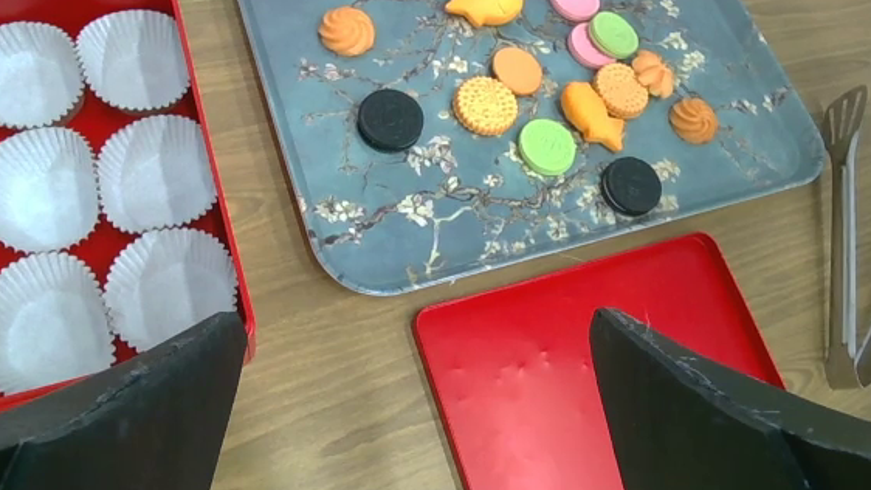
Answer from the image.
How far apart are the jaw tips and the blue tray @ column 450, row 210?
27.7 cm.
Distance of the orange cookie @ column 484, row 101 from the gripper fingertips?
32.8 cm.
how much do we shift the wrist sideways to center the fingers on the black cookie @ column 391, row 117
Left 1.9 cm.
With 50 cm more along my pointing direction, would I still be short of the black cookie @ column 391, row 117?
No.
